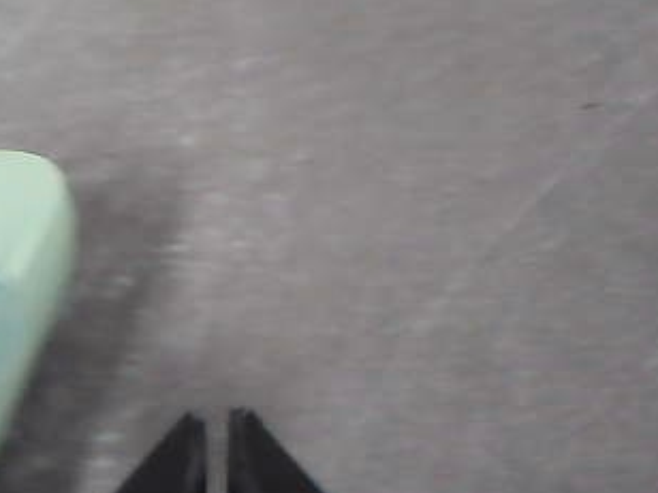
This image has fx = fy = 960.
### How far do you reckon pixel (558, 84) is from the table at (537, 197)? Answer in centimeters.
9.8

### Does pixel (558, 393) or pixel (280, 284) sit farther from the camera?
pixel (280, 284)

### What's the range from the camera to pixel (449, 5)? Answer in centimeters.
56.3

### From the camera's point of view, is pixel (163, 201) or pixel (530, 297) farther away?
pixel (163, 201)

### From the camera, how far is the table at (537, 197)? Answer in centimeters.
38.8

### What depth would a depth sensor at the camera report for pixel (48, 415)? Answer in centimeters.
32.1

